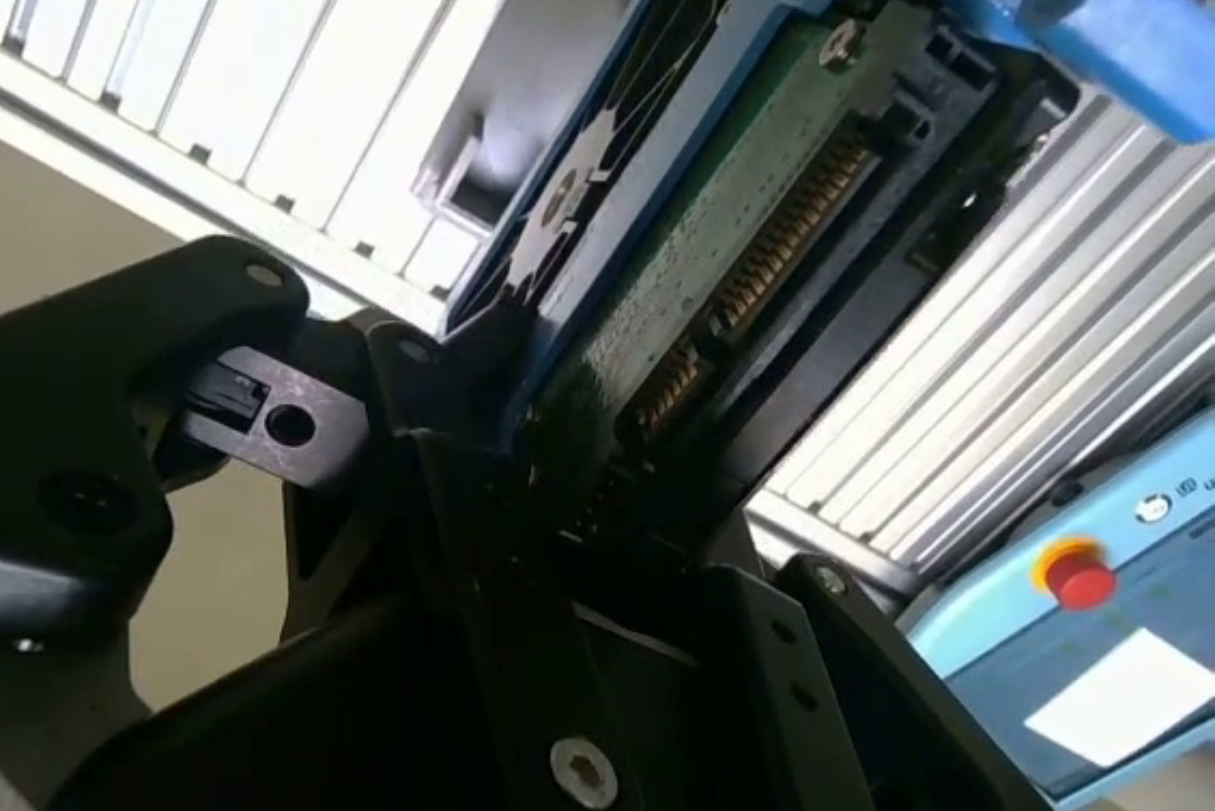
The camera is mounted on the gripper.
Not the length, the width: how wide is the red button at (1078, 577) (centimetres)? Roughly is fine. 3 cm.
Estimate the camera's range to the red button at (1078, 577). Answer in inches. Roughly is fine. 16 in.
